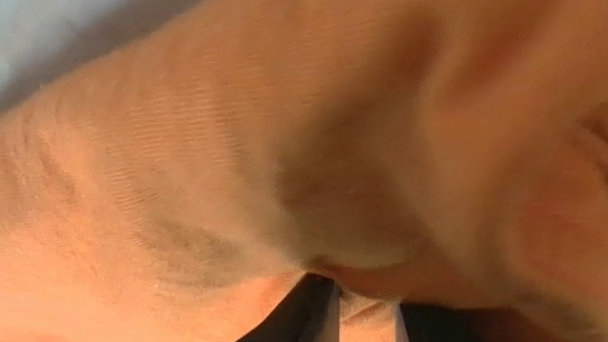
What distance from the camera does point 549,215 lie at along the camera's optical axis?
0.332 ft

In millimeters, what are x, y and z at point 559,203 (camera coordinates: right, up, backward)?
(39, -5, -101)

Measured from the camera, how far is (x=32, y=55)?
139 mm

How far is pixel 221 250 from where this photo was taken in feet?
0.470

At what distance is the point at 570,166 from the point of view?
99 millimetres

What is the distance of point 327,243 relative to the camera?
127 millimetres

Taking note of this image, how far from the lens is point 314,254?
0.130 meters

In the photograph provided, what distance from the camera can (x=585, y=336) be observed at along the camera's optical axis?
0.106m

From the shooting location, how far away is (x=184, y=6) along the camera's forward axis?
113 mm

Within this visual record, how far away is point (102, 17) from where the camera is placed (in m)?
0.122
